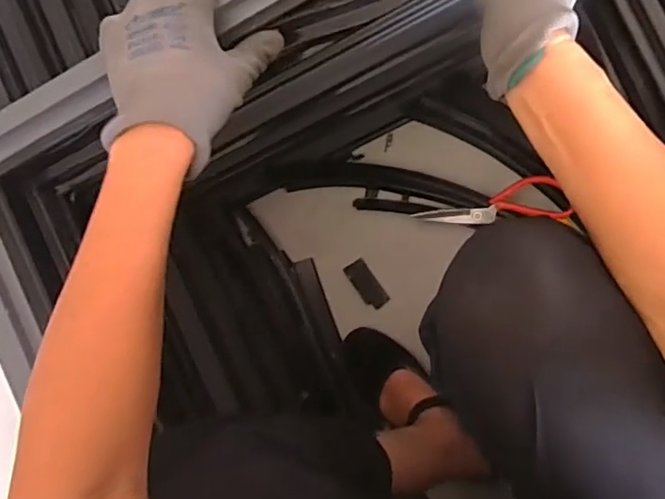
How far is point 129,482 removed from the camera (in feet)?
1.117

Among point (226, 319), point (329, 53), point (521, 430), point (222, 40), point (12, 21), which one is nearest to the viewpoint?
point (521, 430)

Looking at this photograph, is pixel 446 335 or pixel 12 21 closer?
pixel 446 335

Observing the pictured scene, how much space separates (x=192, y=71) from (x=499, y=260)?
0.796 ft

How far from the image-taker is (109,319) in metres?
0.343

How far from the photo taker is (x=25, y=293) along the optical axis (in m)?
0.493

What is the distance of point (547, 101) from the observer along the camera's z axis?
0.327m

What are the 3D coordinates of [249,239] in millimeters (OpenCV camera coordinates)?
(-119, -15, 822)

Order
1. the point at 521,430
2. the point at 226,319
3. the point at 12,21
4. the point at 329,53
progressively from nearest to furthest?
1. the point at 521,430
2. the point at 329,53
3. the point at 12,21
4. the point at 226,319

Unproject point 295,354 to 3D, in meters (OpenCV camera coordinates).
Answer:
(-0.051, 0.150, 0.804)

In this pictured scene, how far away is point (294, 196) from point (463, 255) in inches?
19.05

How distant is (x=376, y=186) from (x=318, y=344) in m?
0.242

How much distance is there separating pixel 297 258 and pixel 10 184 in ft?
1.246

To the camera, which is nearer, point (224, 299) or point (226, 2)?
point (226, 2)

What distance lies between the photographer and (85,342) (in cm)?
33.6

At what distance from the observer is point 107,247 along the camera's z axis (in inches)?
14.05

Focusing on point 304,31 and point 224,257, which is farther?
point 224,257

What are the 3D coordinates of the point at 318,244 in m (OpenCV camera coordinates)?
(-0.018, -0.007, 0.801)

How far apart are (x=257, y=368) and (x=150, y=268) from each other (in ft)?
1.342

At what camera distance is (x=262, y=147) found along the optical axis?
646 mm

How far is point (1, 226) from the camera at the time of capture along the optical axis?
496 mm

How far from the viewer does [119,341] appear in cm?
34.6

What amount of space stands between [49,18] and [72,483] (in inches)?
23.07
